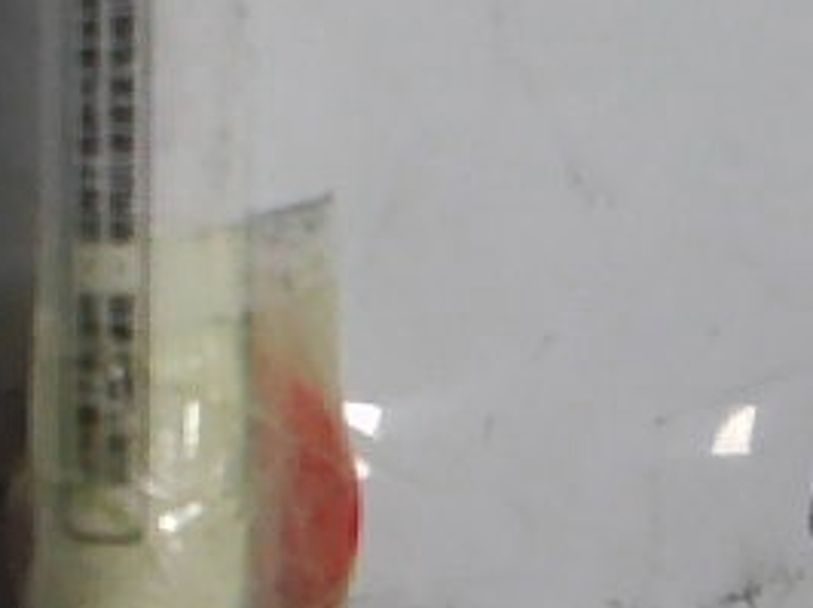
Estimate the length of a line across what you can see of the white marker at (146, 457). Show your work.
Real size ≈ 1.5 cm
Endpoints: (31, 456), (245, 459)
Size in pixels = √((245 - 31)² + (459 - 456)²) = 214 px
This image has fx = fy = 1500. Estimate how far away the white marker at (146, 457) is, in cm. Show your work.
Depth = focal length · real size / size in pixels = 1500 · 1.5 / 214 = 10.5 cm
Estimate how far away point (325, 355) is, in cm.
12.4
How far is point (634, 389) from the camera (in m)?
0.14
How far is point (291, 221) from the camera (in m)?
0.12
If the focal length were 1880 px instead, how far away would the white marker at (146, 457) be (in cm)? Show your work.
Depth = focal length · real size / size in pixels = 1880 · 1.5 / 214 = 13.2 cm
